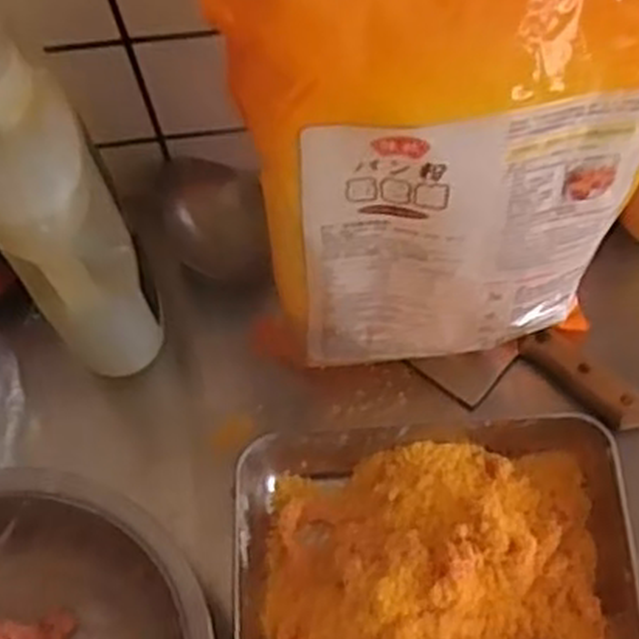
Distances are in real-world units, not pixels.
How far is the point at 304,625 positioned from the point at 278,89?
0.37 m

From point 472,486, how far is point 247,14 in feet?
1.19

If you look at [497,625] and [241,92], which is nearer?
[241,92]

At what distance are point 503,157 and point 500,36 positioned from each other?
0.07 m

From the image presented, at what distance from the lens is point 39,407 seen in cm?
79.0

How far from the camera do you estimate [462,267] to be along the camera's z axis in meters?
0.59

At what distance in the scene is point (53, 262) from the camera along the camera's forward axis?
0.62 meters

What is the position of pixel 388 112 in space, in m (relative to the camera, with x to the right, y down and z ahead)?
(0.037, -0.103, 0.494)

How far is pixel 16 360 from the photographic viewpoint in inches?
29.94

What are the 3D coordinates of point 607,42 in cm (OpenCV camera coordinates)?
(15.1, -14.2, 50.1)

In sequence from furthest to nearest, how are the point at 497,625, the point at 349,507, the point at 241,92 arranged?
1. the point at 349,507
2. the point at 497,625
3. the point at 241,92

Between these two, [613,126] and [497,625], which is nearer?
[613,126]

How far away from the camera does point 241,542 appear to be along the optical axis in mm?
653

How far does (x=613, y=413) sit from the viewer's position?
69.1 centimetres

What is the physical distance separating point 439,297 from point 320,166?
0.14 meters

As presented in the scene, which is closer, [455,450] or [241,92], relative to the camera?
[241,92]

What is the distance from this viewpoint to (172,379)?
0.85 m

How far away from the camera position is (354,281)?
0.62m

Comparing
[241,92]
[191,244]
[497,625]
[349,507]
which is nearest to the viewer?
[241,92]

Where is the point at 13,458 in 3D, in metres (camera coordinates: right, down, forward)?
(-0.236, 0.110, 0.739)

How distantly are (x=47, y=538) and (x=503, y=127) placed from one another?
430mm

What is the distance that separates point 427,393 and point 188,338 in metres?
0.24

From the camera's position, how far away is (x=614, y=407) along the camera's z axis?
692 millimetres
